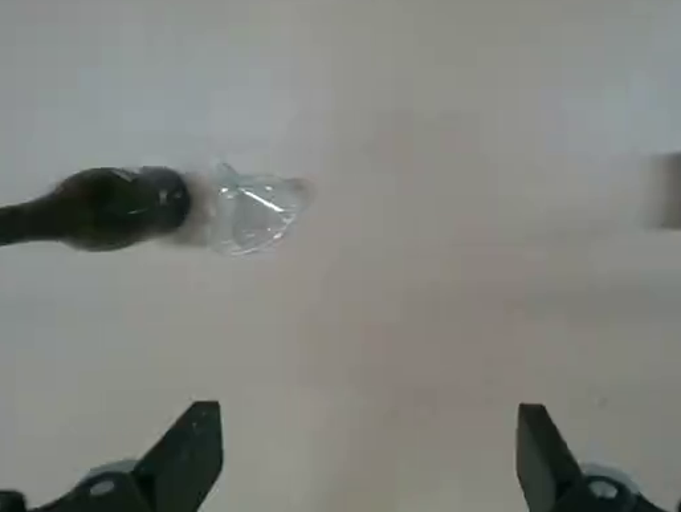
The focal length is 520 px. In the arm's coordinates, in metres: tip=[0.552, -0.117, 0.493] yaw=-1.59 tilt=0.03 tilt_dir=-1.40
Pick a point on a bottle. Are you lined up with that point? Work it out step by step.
Bottle: pixel (101, 210)
Going straight down, the gripper lands at: (389, 237)
Offset right in the image ≈ -0.269 m
Offset up in the image ≈ 0.045 m
Image right, in the arm's axes = (cos(yaw), sin(yaw)) = (cos(-1.59), sin(-1.59)) = (-0.019, -1.000)
Image up, in the arm's axes = (-sin(yaw), cos(yaw)) = (1.000, -0.019)
Move = offset right × image right + offset up × image up = -0.269 × (-0.019, -1.000) + 0.045 × (1.000, -0.019) = (0.050, 0.268) m
New position = tip + move = (0.552, -0.117) + (0.050, 0.268) = (0.602, 0.151) m
Length of the move = √(0.050² + 0.268²) = 0.273 m
Lined up (within 0.02 m)? 0.273 ≥ 0.02, so no
